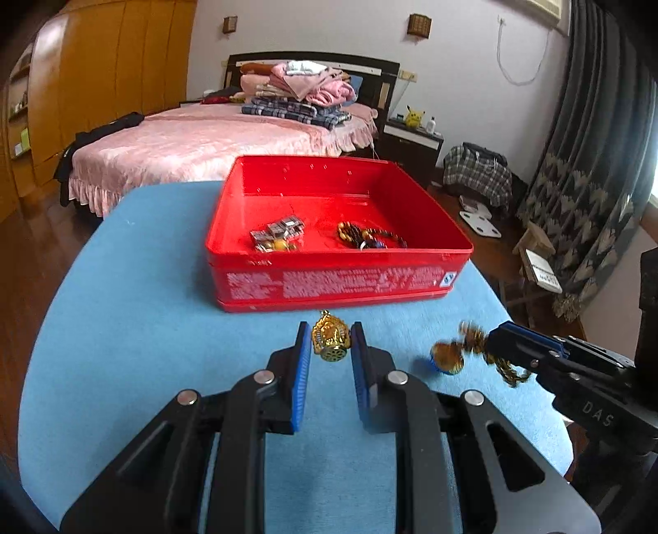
Prompt: Can you tell how far the spot at (150,299) is from the camera?
1. 69 cm
2. 37 cm
3. 20 cm
Response: 3

Prompt: What is the distance between the red box at (255,263) and the spot at (483,248), measured point to point?
1. 85 cm
2. 162 cm
Response: 2

Prompt: Which object lies further away from the lens, the red box at (255,263) or the spot at (483,248)?
1. the red box at (255,263)
2. the spot at (483,248)
Response: 2

Prompt: What distance is the spot at (256,59) from the camera at?
1. 194 cm
2. 135 cm
3. 279 cm
Response: 1

